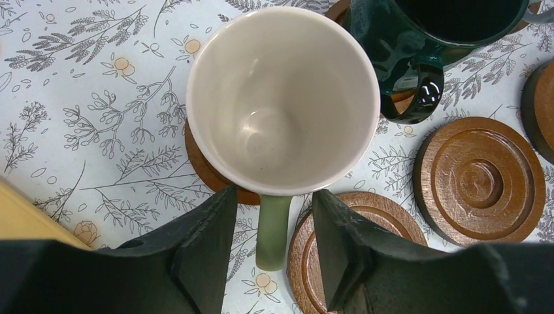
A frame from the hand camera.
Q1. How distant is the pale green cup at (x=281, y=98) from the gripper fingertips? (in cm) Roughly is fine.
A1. ~6 centimeters

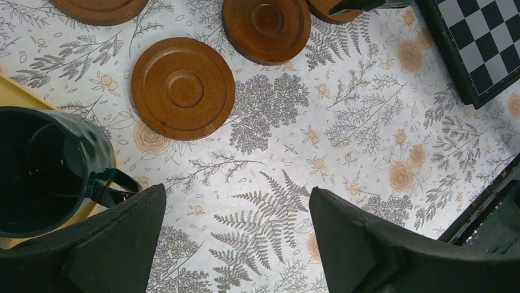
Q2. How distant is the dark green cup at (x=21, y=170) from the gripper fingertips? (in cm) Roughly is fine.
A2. ~21 centimeters

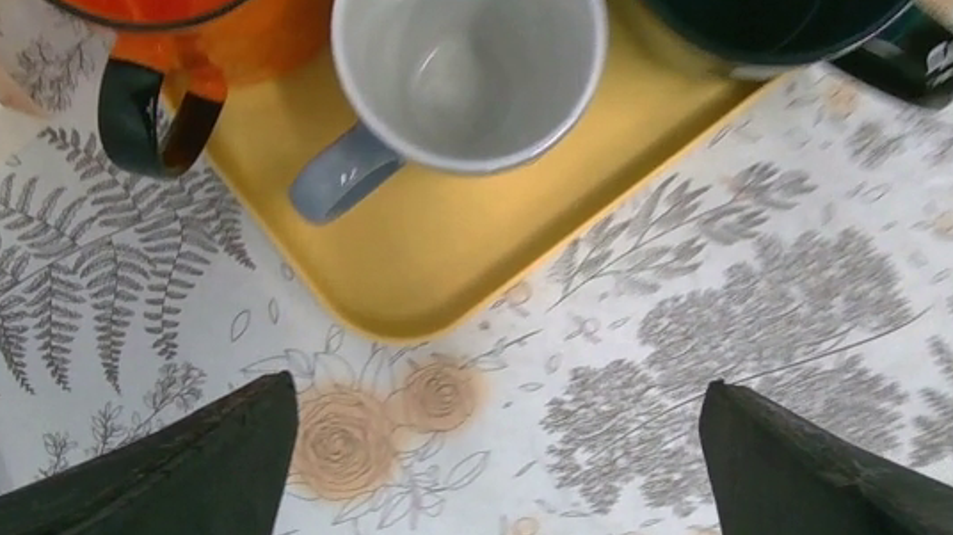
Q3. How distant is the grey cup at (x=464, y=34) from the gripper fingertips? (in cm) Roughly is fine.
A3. ~16 centimeters

